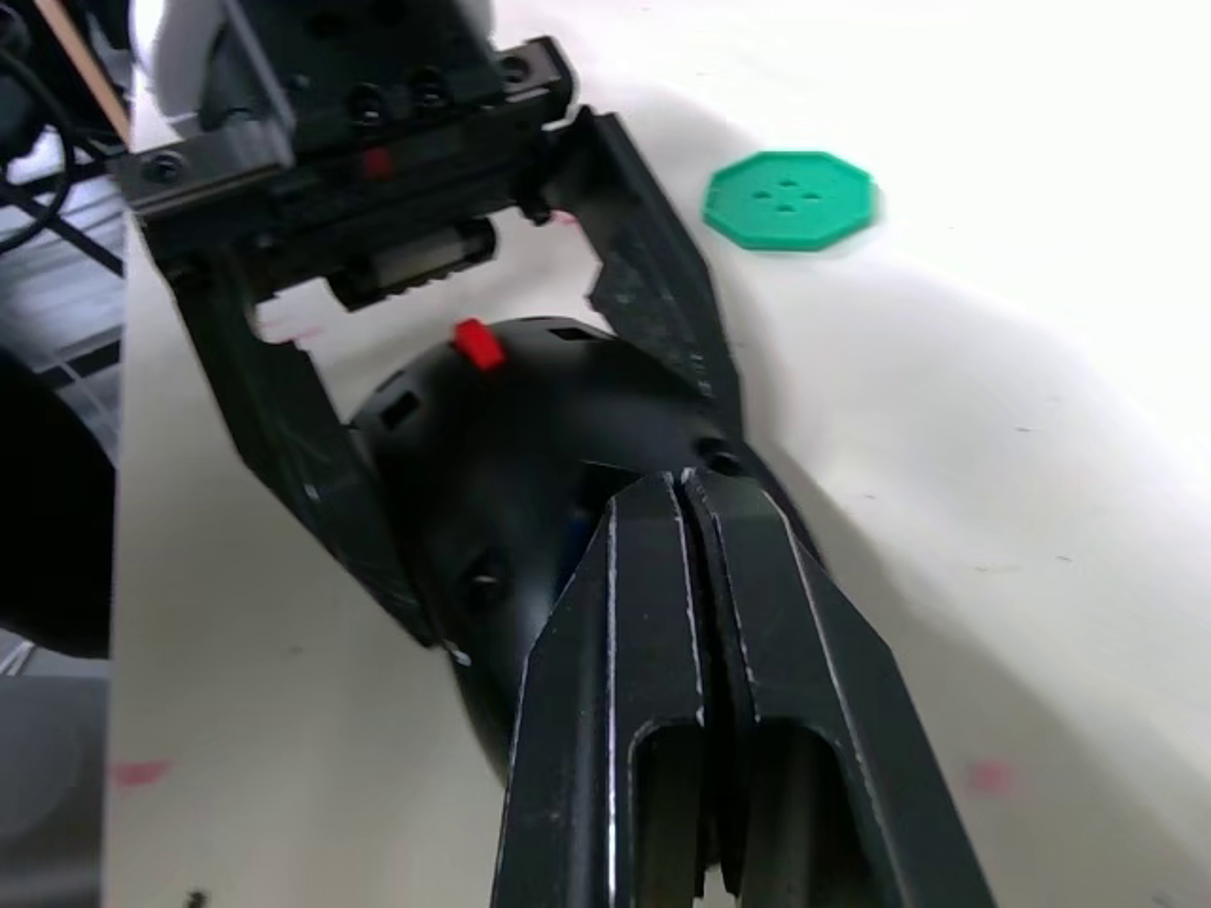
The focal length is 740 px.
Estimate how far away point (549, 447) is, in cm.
11.7
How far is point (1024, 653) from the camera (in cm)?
11.3
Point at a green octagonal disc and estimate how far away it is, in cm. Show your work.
Pixel: (780, 199)
Endpoints: (706, 201), (875, 201)
Size in the image = 875 − 706 = 169 px
Real size ≈ 4.5 cm
Depth = focal length × real size ÷ size in the image = 740 × 4.5 ÷ 169 = 19.7 cm
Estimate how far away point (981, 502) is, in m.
0.133
